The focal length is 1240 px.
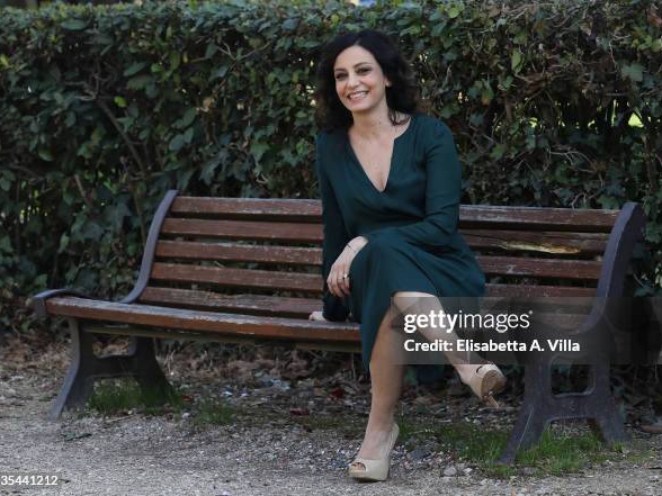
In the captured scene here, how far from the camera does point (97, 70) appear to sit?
21.1ft

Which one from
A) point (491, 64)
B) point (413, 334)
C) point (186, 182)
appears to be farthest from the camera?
point (186, 182)

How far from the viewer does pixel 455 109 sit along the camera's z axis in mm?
5200

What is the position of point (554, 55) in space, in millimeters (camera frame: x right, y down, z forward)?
(872, -751, 4853)

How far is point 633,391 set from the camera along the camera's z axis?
16.6 ft

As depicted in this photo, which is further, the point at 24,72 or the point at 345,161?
the point at 24,72

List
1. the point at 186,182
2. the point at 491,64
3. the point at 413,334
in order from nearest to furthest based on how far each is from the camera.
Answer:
the point at 413,334 → the point at 491,64 → the point at 186,182

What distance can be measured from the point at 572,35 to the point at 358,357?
1904mm

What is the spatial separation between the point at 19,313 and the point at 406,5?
2.97 metres

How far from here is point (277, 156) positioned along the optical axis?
5.84 m

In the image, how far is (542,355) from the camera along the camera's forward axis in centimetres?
417

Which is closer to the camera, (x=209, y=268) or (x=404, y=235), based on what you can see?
(x=404, y=235)

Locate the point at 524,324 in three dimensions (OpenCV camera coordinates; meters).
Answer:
(0.66, 0.26, 4.24)

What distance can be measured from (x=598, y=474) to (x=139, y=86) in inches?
123

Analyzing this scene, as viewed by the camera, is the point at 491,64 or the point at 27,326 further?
the point at 27,326

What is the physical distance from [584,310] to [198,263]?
7.18ft

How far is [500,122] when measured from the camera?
16.9ft

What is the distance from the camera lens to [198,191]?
6.26m

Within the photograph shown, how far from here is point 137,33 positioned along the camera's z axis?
20.1 ft

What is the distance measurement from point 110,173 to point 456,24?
2.30 m

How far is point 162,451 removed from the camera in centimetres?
479

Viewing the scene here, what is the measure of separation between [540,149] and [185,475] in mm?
1923

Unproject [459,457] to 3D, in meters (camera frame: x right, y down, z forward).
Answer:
(0.46, 0.74, 4.40)
